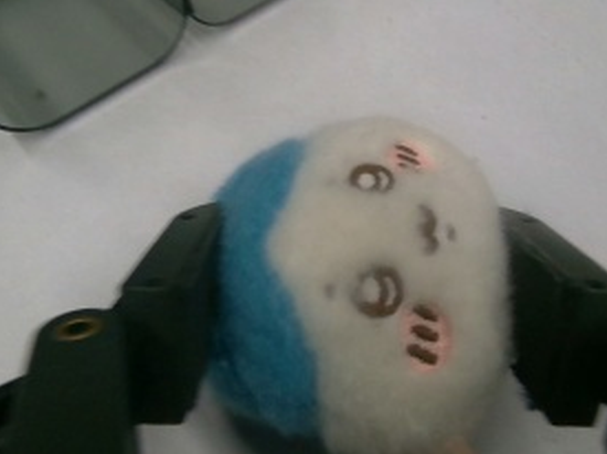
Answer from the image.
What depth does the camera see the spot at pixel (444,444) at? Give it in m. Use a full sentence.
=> The spot at pixel (444,444) sits 0.072 metres from the camera.
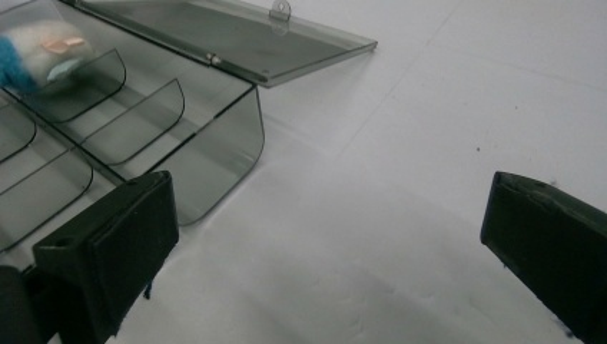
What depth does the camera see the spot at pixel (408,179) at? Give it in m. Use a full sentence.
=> The spot at pixel (408,179) sits 0.153 metres from the camera.
